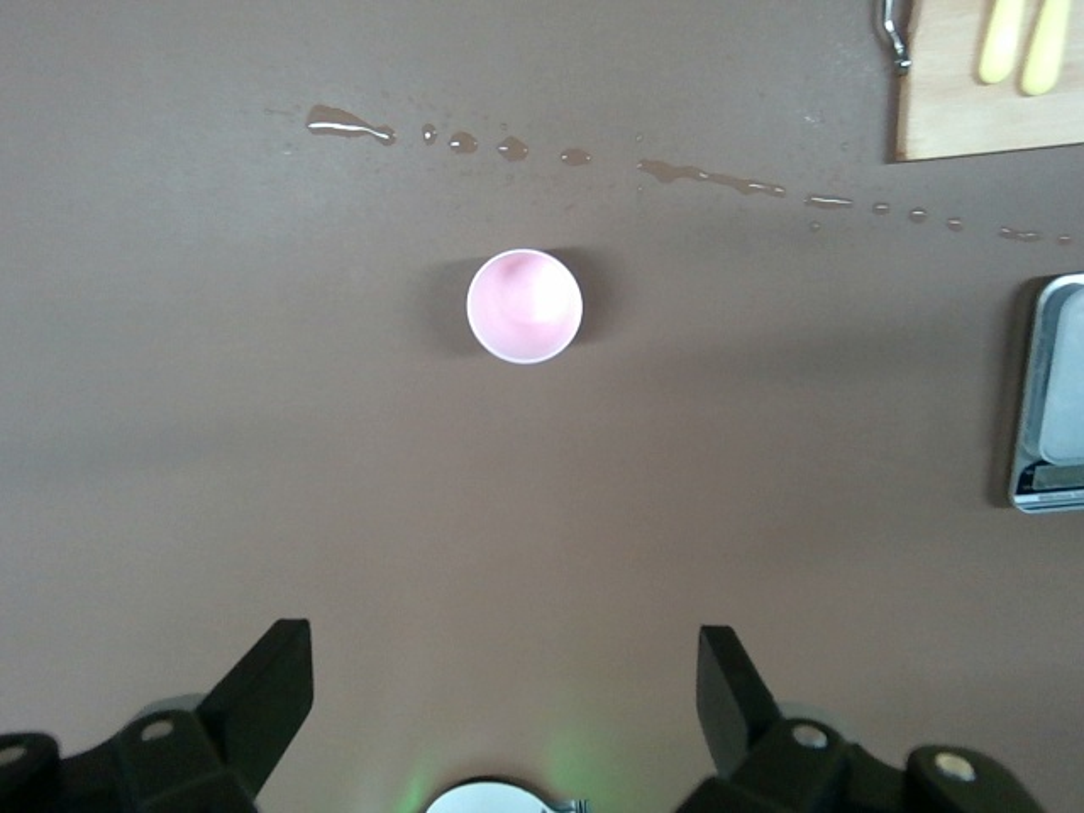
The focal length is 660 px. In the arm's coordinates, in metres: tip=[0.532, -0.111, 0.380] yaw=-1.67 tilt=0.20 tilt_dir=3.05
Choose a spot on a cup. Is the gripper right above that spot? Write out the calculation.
Cup: pixel (524, 305)
Going straight down, the gripper lands at: (533, 353)
Error right in the image ≈ -0.006 m
Error up in the image ≈ 0.041 m
Image right, in the arm's axes = (cos(yaw), sin(yaw)) = (cos(-1.67), sin(-1.67)) = (-0.099, -0.995)
Image up, in the arm's axes = (-sin(yaw), cos(yaw)) = (0.995, -0.099)
Move = error right · image right + error up · image up = -0.006 · (-0.099, -0.995) + 0.041 · (0.995, -0.099) = (0.041, 0.002) m
New position = tip + move = (0.532, -0.111) + (0.041, 0.002) = (0.573, -0.109) m
Length of the move = √(0.041² + 0.002²) = 0.041 m
Lined up (within 0.02 m)? 0.041 ≥ 0.02, so no
